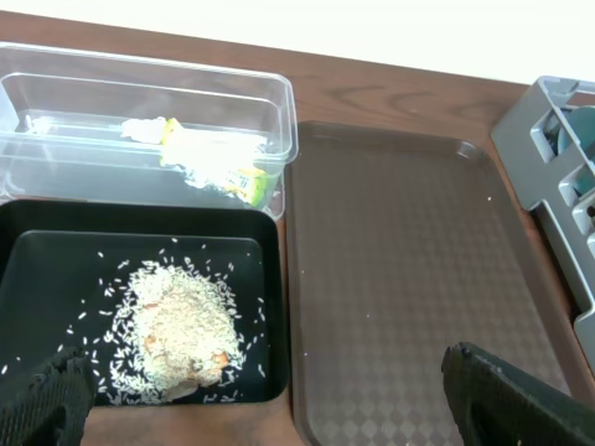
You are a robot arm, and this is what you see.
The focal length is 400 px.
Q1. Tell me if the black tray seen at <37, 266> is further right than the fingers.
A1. no

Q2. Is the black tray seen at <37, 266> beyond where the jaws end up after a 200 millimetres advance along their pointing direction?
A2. yes

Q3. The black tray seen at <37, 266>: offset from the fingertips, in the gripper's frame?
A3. 221 millimetres to the left, 136 millimetres down, 259 millimetres forward

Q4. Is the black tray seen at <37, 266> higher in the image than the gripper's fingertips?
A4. yes

